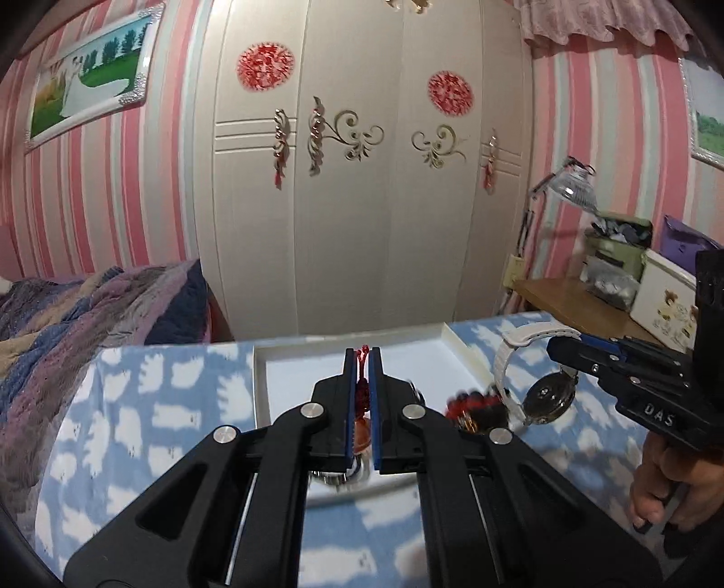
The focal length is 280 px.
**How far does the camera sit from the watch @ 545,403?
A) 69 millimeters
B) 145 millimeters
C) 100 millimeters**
B

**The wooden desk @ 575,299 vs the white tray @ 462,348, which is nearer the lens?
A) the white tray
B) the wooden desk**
A

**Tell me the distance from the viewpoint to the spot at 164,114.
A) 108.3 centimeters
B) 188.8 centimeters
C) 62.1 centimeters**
A

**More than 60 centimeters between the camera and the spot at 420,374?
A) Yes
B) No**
B

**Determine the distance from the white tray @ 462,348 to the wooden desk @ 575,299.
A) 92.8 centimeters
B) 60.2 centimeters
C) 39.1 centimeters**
B

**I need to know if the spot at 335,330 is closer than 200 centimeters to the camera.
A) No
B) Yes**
B

